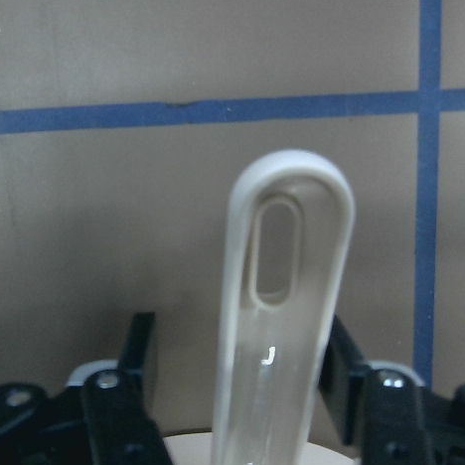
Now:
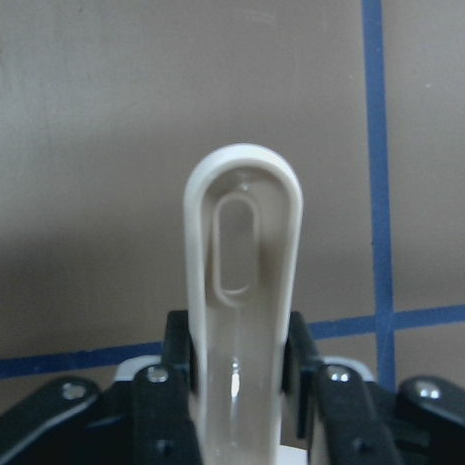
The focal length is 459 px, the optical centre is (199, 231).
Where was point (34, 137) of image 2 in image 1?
hidden
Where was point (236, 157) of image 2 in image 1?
moved
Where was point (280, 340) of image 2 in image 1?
moved
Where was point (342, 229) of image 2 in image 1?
out of view
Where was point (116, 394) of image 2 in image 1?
on the gripper
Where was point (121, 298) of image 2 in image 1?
out of view
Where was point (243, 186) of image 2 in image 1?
moved
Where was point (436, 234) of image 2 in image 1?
out of view
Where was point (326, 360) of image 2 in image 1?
on the gripper
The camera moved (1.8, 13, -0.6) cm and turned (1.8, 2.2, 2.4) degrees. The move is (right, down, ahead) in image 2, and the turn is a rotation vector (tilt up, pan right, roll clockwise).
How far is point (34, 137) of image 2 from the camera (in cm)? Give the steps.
In image 1: hidden, so can't triangulate
Depth ≈ 21.8 cm
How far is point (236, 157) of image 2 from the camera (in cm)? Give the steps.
In image 1: it moved, so can't triangulate
Depth ≈ 12.5 cm
